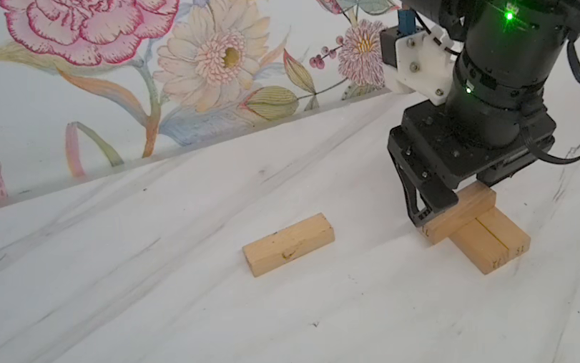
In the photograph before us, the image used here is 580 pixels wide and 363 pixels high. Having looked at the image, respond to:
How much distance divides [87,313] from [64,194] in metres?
0.17

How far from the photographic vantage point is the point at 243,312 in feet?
1.30

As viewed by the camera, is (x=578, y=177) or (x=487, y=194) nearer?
(x=487, y=194)

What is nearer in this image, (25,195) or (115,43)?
(115,43)

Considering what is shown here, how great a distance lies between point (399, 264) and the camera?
0.40 metres

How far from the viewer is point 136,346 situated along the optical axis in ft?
1.29

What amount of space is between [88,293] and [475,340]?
0.32 meters

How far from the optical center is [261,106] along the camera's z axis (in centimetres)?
64.6

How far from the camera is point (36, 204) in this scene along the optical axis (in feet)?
1.83

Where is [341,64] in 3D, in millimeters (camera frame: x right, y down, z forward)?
(74, -146, 651)

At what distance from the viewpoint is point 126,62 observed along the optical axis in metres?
0.58

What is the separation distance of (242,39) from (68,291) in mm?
311

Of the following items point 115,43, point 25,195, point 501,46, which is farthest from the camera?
point 25,195

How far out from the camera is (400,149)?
1.110 ft

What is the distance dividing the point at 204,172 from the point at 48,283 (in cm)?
16.5

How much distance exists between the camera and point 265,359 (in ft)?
1.18

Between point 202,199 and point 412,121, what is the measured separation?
257mm

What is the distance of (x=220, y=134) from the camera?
647mm

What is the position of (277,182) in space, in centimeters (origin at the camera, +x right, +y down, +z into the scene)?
(-0.8, 0.2, 51.8)

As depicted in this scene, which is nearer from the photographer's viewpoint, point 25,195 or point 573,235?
point 573,235

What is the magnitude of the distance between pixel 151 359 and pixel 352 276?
0.514ft

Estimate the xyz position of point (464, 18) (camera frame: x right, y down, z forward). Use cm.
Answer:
(10.5, -9.2, 27.6)

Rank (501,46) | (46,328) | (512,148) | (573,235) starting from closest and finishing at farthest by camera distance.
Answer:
(501,46), (512,148), (573,235), (46,328)
